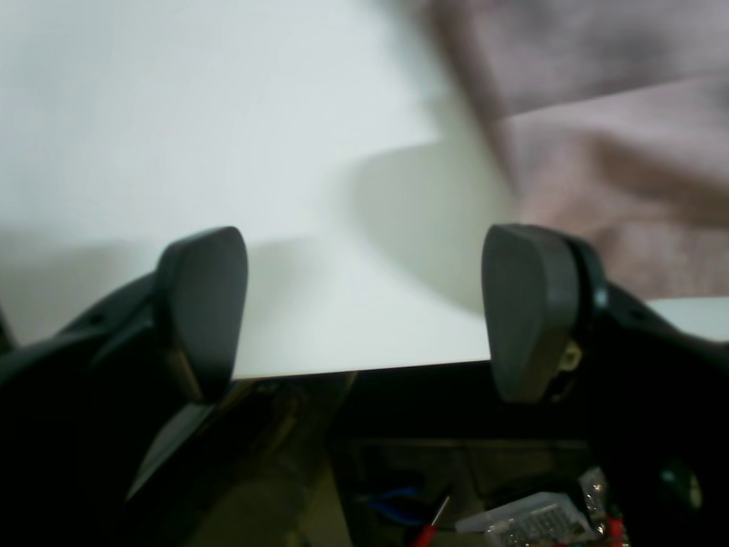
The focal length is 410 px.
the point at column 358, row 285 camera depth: 20.8 cm
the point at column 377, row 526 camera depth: 65.3 cm
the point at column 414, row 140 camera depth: 17.9 cm
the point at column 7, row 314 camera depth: 31.0 cm
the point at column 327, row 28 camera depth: 17.8 cm
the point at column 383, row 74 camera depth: 17.6 cm
